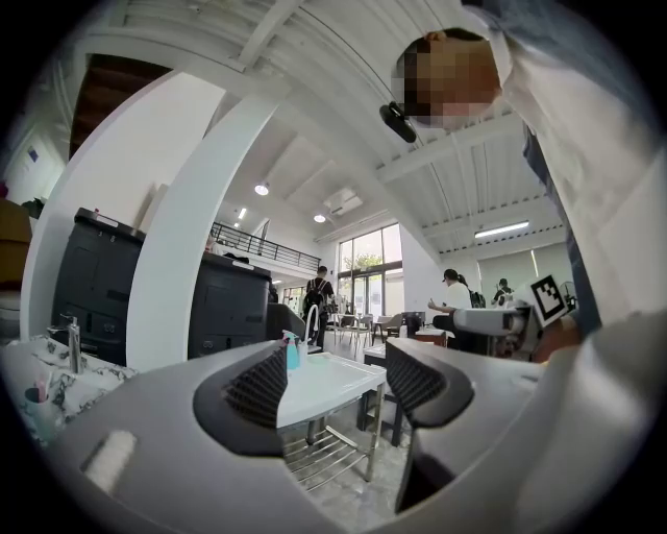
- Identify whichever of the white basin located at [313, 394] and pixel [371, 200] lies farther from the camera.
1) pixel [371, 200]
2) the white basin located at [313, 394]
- 1)
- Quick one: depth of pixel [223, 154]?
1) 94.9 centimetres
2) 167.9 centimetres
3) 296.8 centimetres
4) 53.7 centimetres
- 4)
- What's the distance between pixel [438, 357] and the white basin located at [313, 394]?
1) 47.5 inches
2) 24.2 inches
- 2)
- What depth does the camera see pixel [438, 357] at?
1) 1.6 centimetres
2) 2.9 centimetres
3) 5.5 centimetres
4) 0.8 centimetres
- 3)
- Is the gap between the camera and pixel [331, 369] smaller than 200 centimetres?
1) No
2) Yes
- 2)
